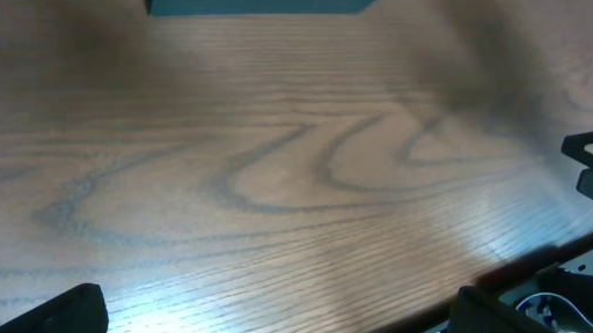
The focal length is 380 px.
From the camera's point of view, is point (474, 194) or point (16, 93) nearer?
point (16, 93)

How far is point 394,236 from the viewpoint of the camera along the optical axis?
0.369 metres

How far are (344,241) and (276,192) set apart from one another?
3.16 inches

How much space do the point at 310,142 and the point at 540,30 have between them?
39.2cm

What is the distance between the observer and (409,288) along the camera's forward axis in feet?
1.220

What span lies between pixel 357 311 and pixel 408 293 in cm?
6.2

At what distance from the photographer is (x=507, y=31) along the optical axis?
0.481 meters

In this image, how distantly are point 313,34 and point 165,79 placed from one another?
5.66 inches

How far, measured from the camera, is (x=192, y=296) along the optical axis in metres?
0.276

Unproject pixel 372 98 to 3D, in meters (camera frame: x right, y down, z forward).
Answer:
(0.073, -0.066, 0.372)

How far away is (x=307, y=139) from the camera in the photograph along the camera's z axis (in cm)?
33.4

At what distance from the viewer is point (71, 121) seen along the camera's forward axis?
0.249 metres

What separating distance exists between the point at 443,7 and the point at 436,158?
174 millimetres

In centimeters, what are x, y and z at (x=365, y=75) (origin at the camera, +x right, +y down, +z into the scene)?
(6.6, -8.8, 37.1)

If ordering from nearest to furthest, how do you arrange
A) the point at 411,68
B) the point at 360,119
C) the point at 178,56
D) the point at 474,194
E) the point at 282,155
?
the point at 178,56, the point at 282,155, the point at 360,119, the point at 411,68, the point at 474,194

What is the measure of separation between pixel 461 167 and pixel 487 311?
36.9 cm

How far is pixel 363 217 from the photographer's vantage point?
354mm

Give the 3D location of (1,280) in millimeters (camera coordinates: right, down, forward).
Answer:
(-185, 72, 222)

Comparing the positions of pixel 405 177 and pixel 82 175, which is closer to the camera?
pixel 82 175

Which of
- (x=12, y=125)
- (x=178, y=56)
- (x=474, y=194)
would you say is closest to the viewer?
(x=12, y=125)

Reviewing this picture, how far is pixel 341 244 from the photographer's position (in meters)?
0.340

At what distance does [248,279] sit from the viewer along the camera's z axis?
0.973 feet

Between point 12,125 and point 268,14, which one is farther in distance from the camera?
point 268,14
